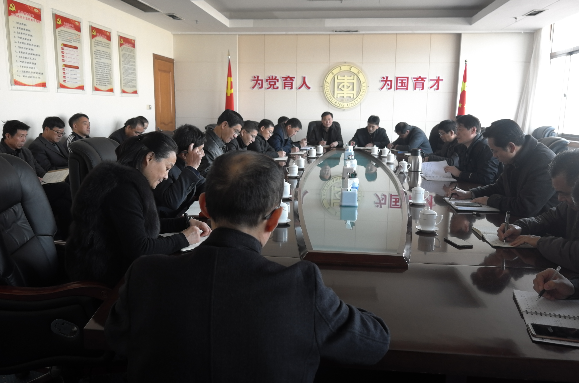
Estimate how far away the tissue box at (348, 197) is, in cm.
283.4
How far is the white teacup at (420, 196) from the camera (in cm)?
297.0
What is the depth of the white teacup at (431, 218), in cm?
234.1
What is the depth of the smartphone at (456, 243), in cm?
217.0
